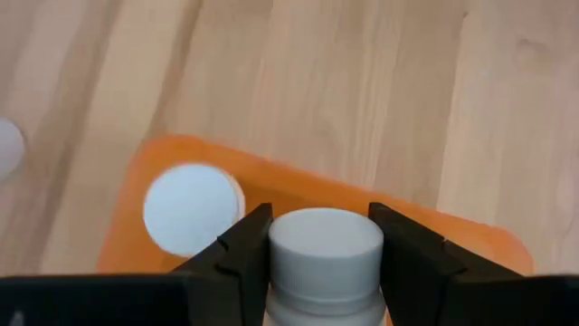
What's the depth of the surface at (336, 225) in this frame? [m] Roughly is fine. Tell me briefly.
From the viewpoint of this photo, the surface at (336, 225) is 0.09 m away.
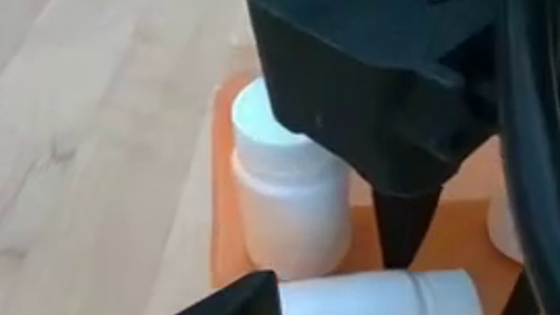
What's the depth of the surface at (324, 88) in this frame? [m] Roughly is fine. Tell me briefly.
From the viewpoint of this photo, the surface at (324, 88) is 0.13 m away.
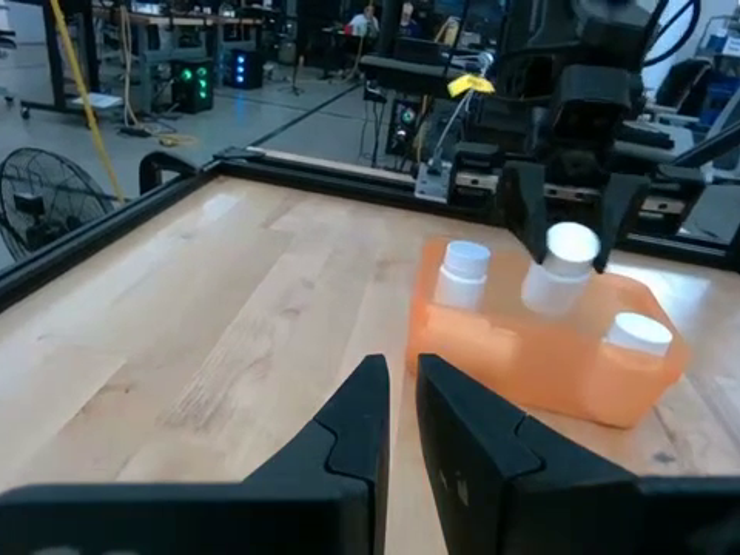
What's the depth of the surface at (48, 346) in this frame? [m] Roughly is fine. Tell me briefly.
From the viewpoint of this photo, the surface at (48, 346) is 0.33 m away.
